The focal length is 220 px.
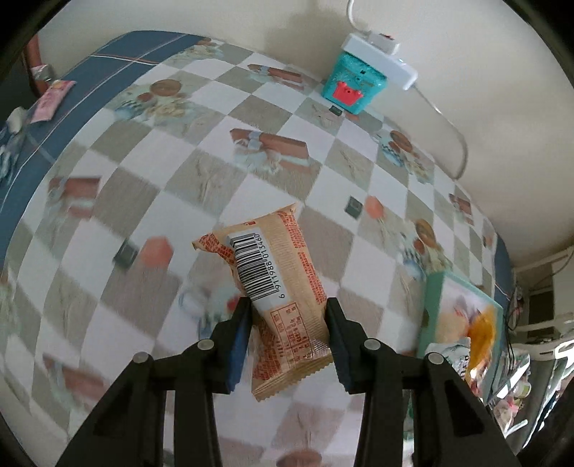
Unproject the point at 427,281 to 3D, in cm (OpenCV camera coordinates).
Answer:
(19.0, 4.6, 25.0)

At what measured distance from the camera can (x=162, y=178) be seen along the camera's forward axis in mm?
184

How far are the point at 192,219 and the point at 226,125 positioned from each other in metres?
0.123

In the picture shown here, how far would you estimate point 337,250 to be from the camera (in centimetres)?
21.9

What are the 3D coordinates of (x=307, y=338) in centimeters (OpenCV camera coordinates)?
(1.0, 4.4, 9.9)

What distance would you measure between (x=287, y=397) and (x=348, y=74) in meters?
0.393

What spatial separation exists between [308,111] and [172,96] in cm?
18.9

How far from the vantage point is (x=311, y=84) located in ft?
0.958

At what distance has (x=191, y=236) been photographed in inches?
7.08

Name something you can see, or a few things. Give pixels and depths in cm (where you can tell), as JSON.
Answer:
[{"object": "orange snack packet", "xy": [276, 287], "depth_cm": 9.9}, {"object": "pink packet", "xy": [52, 100]}]

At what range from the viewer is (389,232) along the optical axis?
0.249 metres

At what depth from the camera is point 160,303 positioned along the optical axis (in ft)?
0.516

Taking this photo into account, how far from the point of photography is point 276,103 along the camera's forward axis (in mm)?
254

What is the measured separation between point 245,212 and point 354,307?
14.2 cm

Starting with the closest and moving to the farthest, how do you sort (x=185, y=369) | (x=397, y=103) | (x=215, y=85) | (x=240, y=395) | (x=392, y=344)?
(x=185, y=369) → (x=240, y=395) → (x=392, y=344) → (x=215, y=85) → (x=397, y=103)

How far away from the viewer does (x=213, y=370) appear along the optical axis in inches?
2.67

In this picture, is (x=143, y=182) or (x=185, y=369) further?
(x=143, y=182)

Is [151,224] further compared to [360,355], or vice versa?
[151,224]
